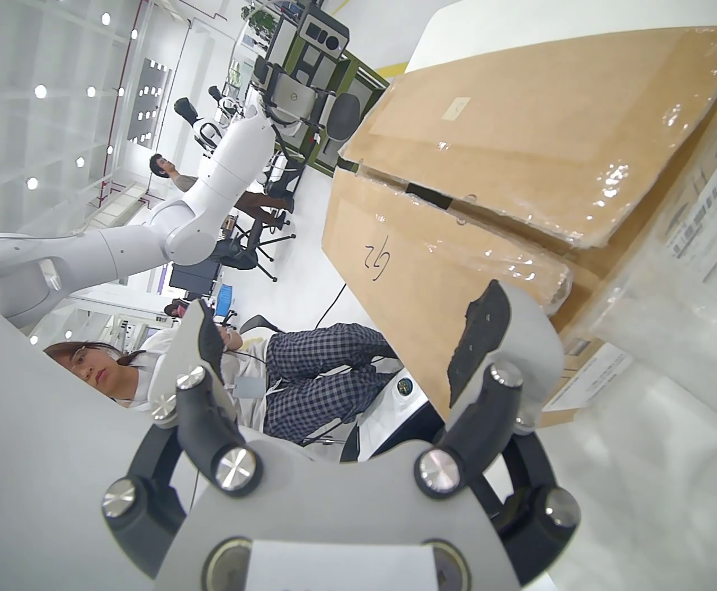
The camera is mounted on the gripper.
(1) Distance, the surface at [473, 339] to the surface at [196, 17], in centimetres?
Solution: 679 centimetres
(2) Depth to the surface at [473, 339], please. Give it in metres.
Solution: 0.09 metres
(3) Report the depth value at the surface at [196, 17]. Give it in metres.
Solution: 3.97 metres
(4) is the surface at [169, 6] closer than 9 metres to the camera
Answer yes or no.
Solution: yes
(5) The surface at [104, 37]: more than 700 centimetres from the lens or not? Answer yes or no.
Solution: no
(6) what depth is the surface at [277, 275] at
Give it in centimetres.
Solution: 296 centimetres
